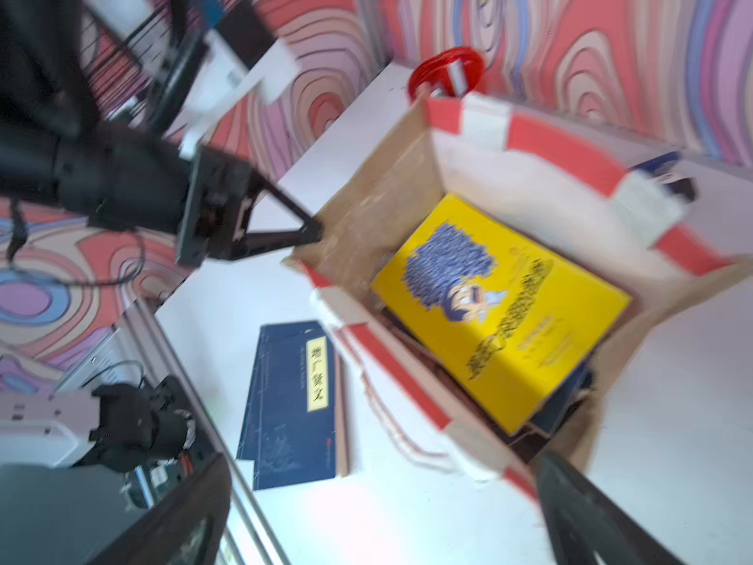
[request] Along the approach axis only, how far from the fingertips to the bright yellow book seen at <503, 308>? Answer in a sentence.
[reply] For the fingertips to be even with the bright yellow book seen at <503, 308>, the arm must advance 210 mm.
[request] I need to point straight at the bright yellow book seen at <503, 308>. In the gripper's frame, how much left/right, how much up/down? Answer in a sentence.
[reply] The in-plane displacement from the gripper axis to the bright yellow book seen at <503, 308> amounts to 113 mm right and 70 mm down.
